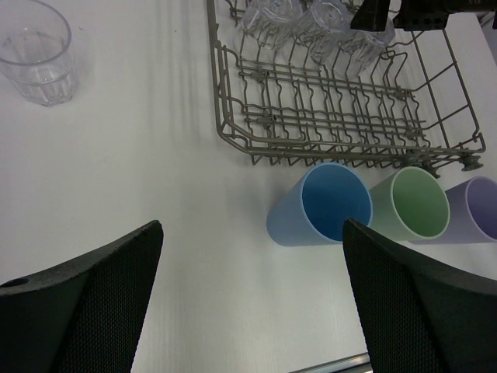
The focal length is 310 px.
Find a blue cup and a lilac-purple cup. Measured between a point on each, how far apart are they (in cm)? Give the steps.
Blue cup: pixel (323, 186), depth ≈ 36.6 cm
Lilac-purple cup: pixel (468, 228), depth ≈ 37.7 cm
Gap in the image plane ≈ 19.3 cm
Depth gap = 37.7 − 36.6 = 1.1 cm
Total distance = √(gap in the image plane² + depth gap²) = √(19.3² + 1.1²) = 19.3 cm
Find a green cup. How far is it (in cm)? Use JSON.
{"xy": [411, 210], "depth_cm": 39.8}
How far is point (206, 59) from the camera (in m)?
0.47
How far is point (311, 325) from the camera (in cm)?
39.5
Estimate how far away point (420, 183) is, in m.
0.38
